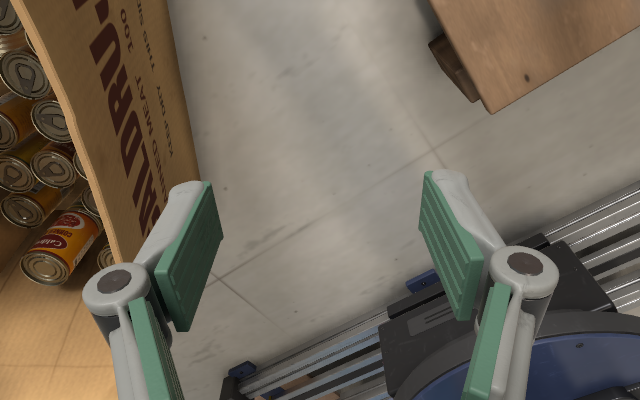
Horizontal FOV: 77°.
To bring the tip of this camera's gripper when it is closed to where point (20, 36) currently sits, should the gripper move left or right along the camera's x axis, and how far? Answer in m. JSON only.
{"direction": "left", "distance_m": 0.346}

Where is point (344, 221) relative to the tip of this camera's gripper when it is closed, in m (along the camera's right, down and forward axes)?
(0.041, 0.029, 0.527)

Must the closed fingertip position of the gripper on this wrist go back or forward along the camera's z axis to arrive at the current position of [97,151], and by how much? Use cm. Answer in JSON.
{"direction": "forward", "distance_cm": 12.7}

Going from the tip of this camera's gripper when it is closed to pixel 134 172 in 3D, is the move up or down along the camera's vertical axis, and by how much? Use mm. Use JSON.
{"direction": "up", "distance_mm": 30}

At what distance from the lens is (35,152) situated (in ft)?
1.70

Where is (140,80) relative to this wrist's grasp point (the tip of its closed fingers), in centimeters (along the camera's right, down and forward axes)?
(-17.0, -12.0, 24.7)

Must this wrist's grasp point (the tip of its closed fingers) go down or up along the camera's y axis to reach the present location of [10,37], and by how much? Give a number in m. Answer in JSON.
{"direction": "up", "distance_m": 0.190}

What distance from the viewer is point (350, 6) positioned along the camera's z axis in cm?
48.4

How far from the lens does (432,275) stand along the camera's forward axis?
717mm

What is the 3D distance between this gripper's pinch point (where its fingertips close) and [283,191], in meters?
0.50

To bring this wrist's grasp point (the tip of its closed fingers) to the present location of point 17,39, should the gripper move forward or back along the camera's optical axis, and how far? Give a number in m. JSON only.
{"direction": "forward", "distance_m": 0.327}

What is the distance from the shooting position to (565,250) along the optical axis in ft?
1.88

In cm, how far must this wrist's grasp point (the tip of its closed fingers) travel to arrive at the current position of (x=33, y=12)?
19.2

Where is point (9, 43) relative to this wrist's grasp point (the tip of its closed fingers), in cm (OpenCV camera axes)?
(-35.2, -18.4, 32.2)

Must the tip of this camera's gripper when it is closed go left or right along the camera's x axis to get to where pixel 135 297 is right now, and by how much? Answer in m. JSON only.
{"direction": "left", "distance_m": 0.043}

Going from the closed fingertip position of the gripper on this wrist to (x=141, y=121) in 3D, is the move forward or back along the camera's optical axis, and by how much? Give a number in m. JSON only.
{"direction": "forward", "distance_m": 0.242}

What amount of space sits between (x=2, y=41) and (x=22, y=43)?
0.066 ft

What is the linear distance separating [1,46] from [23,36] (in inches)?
1.10

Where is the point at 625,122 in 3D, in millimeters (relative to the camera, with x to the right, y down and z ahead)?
(431, -109, 569)
